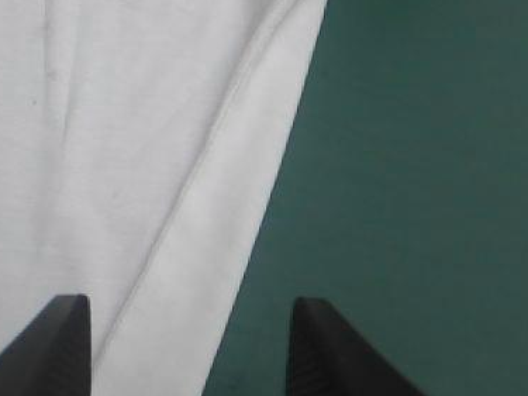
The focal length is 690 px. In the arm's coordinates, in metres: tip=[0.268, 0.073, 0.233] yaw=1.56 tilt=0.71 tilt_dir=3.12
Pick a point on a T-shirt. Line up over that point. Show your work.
T-shirt: pixel (19, 72)
Where the gripper would land: (177, 383)
Offset right in the image ≈ -0.072 m
Offset up in the image ≈ 0.128 m
Image right, in the arm's axes = (cos(yaw), sin(yaw)) = (cos(1.56), sin(1.56)) = (0.011, 1.000)
Image up, in the arm's axes = (-sin(yaw), cos(yaw)) = (-1.000, 0.011)
Move = offset right · image right + offset up · image up = -0.072 · (0.011, 1.000) + 0.128 · (-1.000, 0.011) = (-0.129, -0.071) m
Goal = tip + move = (0.268, 0.073) + (-0.129, -0.071) = (0.139, 0.002) m
Length of the move = √((-0.129)² + (-0.071)²) = 0.147 m
Already lined up (within 0.02 m)? 0.147 ≥ 0.02, so no
